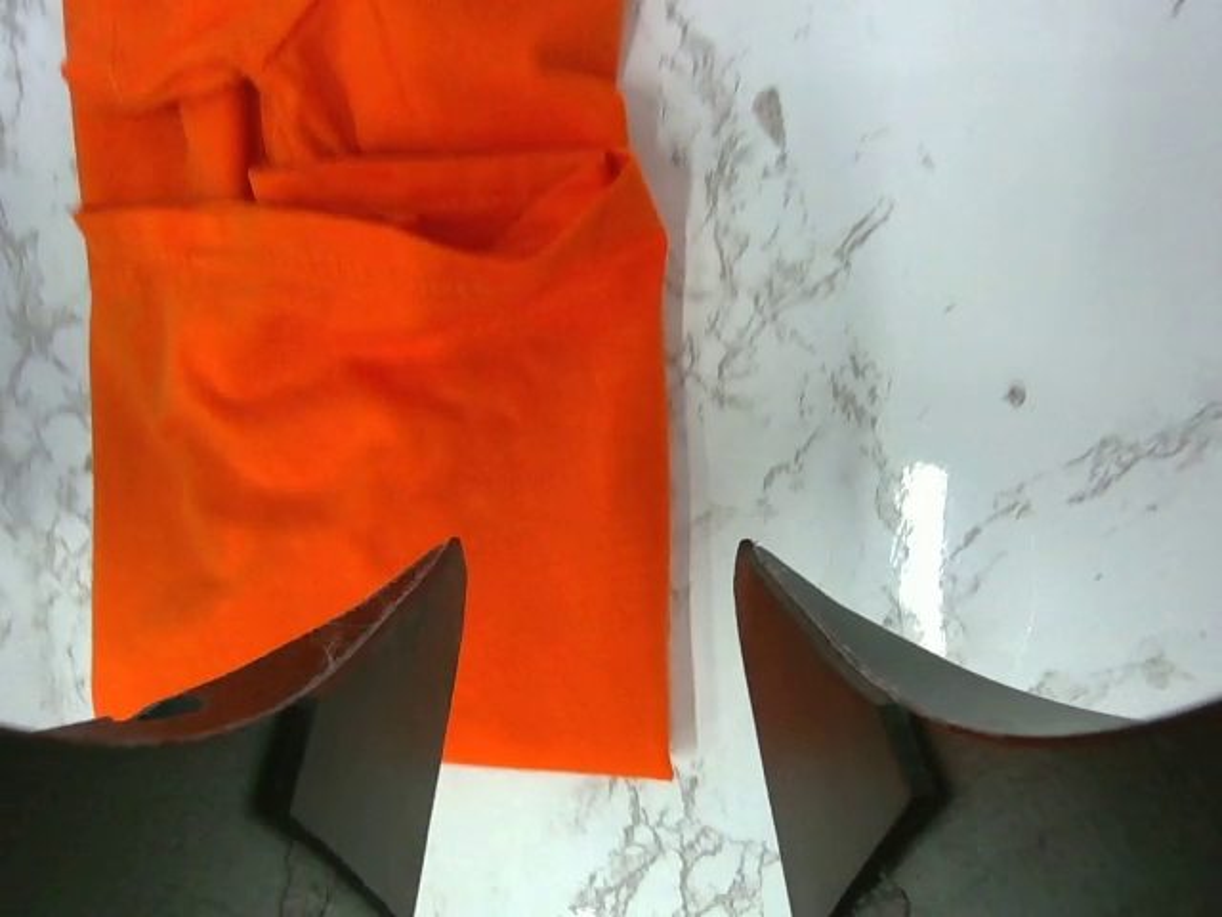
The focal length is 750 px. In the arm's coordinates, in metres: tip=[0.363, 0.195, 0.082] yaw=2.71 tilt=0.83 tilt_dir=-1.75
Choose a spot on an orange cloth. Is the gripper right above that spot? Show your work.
Orange cloth: pixel (375, 239)
Spot straight below the gripper: (656, 523)
Gap right in the image ≈ -0.066 m
Gap up in the image ≈ 0.075 m
Image right, in the arm's axes = (cos(yaw), sin(yaw)) = (cos(2.71), sin(2.71)) = (-0.908, 0.418)
Image up, in the arm's axes = (-sin(yaw), cos(yaw)) = (-0.418, -0.908)
Move = gap right · image right + gap up · image up = -0.066 · (-0.908, 0.418) + 0.075 · (-0.418, -0.908) = (0.029, -0.096) m
Target = tip + move = (0.363, 0.195) + (0.029, -0.096) = (0.392, 0.099) m
Distance to move = √(0.029² + (-0.096)²) = 0.100 m
Lined up (within 0.02 m)? 0.100 ≥ 0.02, so no
